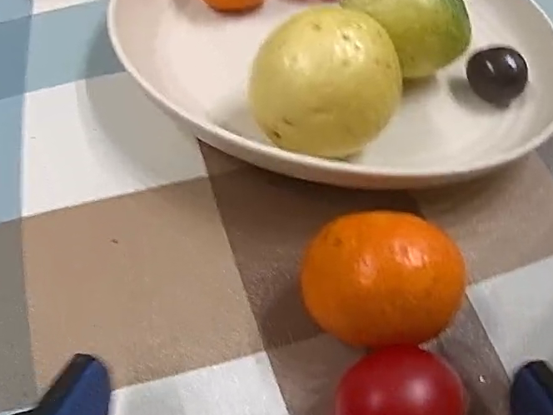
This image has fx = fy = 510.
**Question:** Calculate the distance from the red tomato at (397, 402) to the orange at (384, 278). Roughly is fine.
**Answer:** Around 0.03 m

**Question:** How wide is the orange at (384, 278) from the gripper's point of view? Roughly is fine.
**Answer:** Around 0.04 m

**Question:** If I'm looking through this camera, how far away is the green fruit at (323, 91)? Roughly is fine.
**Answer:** Around 0.14 m

